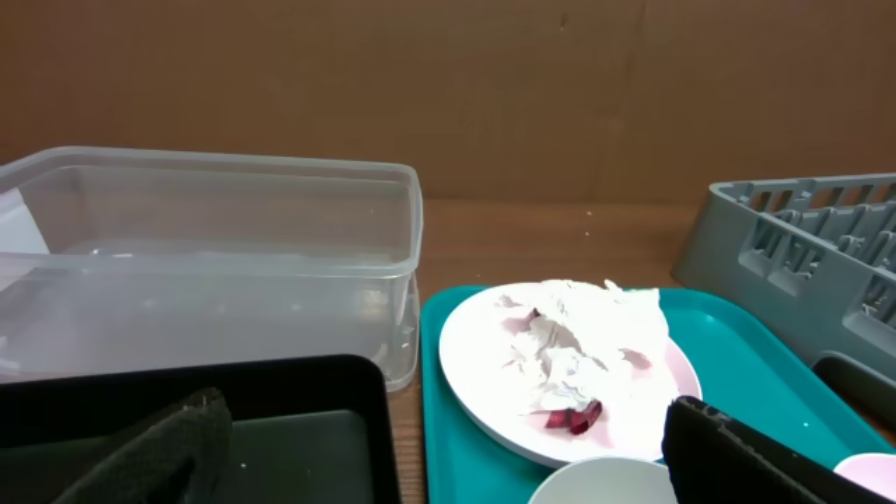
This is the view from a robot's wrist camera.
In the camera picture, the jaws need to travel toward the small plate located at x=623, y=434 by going down.
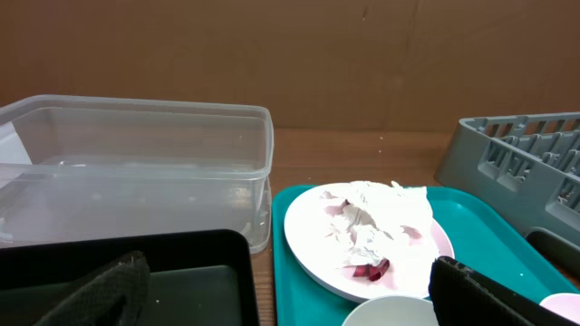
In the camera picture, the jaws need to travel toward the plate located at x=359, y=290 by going down.
